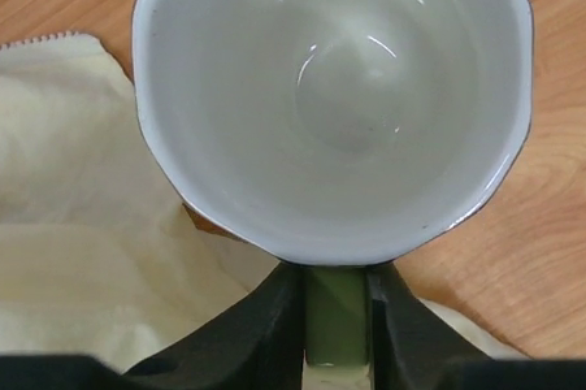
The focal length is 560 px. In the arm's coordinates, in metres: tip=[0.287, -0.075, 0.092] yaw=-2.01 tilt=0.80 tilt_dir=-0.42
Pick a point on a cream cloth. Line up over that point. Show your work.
Cream cloth: pixel (9, 241)
Spot straight below the gripper: (340, 265)
Error right in the picture ~ -0.090 m
Error up in the picture ~ 0.005 m
Picture right, in the arm's axes = (cos(yaw), sin(yaw)) = (cos(-2.01), sin(-2.01)) = (-0.425, -0.905)
Picture up, in the arm's axes = (-sin(yaw), cos(yaw)) = (0.905, -0.425)
Move = error right * picture right + error up * picture up = -0.090 * (-0.425, -0.905) + 0.005 * (0.905, -0.425) = (0.043, 0.079) m
New position = tip + move = (0.287, -0.075) + (0.043, 0.079) = (0.330, 0.004) m
Distance to move = sqrt(0.043**2 + 0.079**2) = 0.090 m
Lined up before moving (within 0.02 m)? 0.090 >= 0.02, so no
